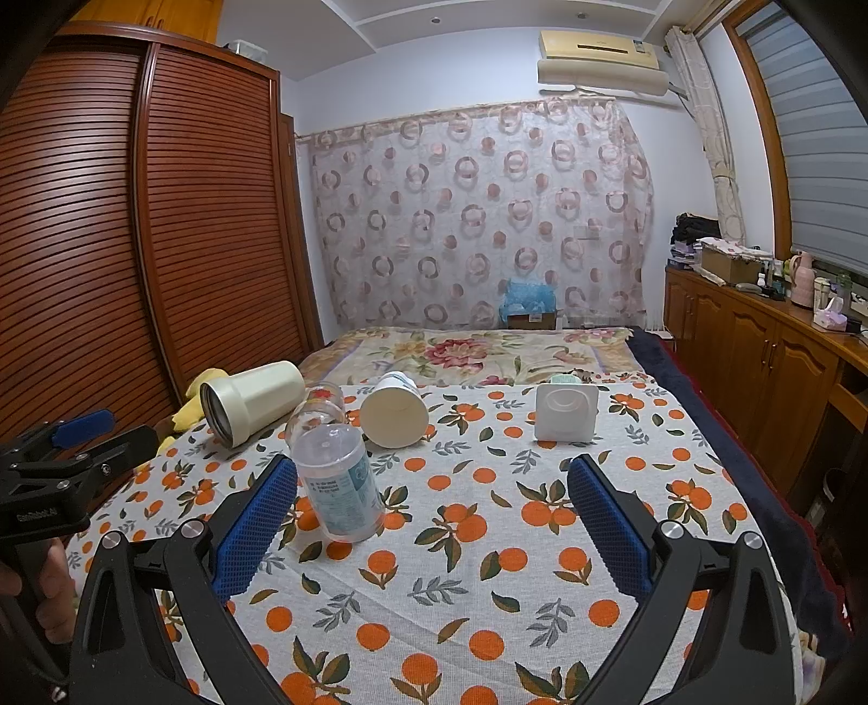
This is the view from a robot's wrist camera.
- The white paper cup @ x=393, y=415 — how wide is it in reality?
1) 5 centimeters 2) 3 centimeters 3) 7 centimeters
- 3
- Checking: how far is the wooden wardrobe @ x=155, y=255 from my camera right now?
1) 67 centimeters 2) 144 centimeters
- 1
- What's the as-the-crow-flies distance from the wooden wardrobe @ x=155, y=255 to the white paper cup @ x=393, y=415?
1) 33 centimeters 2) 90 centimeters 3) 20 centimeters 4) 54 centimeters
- 2
